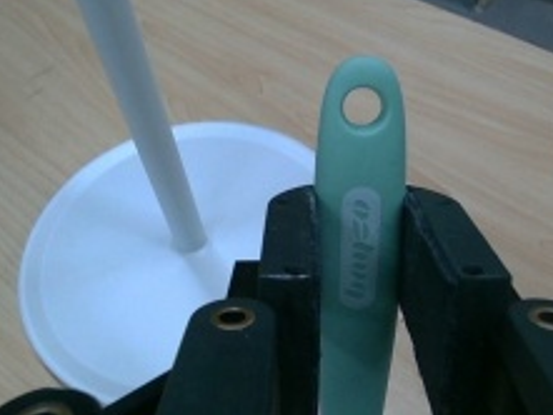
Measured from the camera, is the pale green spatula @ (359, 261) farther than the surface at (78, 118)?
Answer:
No
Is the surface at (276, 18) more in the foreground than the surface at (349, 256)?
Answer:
No
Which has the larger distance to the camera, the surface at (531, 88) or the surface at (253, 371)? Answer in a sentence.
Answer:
The surface at (531, 88) is farther.
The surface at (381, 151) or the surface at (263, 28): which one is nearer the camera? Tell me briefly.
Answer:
Closer: the surface at (381, 151)
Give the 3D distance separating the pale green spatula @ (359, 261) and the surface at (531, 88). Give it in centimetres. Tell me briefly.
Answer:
roughly 37.7 cm
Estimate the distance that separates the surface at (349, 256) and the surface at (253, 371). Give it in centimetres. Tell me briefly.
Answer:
Somewhere around 4.8 cm.
